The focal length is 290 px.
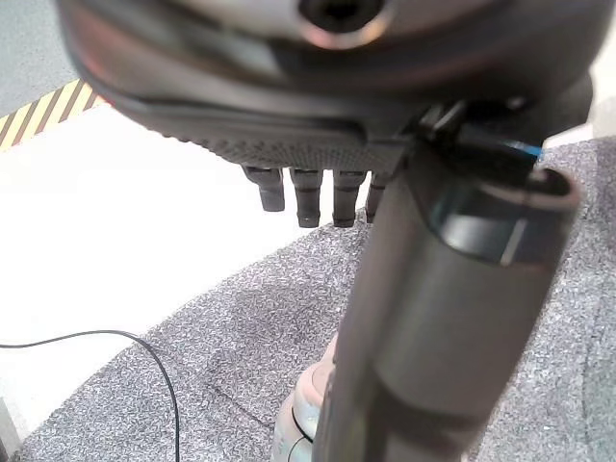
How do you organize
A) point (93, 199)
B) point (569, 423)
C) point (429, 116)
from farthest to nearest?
point (93, 199) → point (569, 423) → point (429, 116)

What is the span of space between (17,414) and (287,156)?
77.2 centimetres

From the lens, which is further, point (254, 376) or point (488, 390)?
point (254, 376)

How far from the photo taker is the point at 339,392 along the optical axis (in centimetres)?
8.6

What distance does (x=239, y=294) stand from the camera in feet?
1.646

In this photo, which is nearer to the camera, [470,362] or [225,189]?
[470,362]

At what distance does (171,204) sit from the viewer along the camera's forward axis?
529 mm

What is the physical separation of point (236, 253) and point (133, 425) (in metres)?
0.339

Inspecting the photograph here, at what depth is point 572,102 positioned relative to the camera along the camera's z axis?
2.37 inches

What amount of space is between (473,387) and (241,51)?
79mm

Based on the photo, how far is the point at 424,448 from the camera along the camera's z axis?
0.245 ft

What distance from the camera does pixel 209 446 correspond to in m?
0.480

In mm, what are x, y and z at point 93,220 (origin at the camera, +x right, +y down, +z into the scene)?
(-421, -37, 539)

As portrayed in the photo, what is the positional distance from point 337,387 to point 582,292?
53.2cm

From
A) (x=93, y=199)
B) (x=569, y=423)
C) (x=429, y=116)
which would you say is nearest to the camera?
(x=429, y=116)

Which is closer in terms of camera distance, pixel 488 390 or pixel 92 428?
pixel 488 390

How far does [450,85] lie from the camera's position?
0.166 ft

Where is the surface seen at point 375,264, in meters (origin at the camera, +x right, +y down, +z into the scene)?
(0.013, 0.006, 0.070)

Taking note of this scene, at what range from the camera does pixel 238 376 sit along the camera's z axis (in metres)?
0.488

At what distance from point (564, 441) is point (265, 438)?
457mm

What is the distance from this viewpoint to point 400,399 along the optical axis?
7.0 centimetres

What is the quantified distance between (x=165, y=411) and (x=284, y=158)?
574mm

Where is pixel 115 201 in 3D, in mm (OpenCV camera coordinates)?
(-379, -73, 539)
